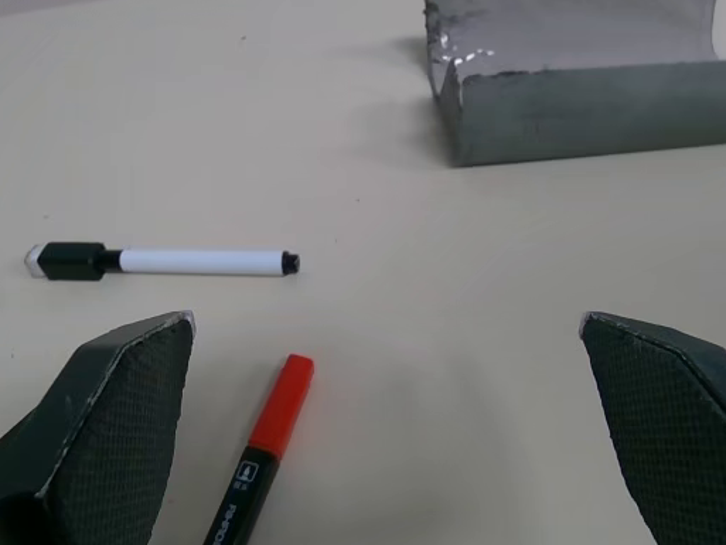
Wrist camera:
**Please report the distance between the lens and the white marker at (160, 262). (Unit: cm) No need to be exact.**
About 22 cm.

**What depth does the camera see the red-capped black marker at (244, 490) at? (Unit: cm) No need to be exact.**
About 15 cm.

**Find the distance between the point at (619, 20) and the camera. (Unit: cm) No need to be exact.**
About 31 cm.

**farther from camera: the point at (237, 514) or the point at (436, 387)?**
The point at (436, 387).

**Find the depth of the point at (147, 484). (Unit: cm) No need to be exact.**
About 8 cm.

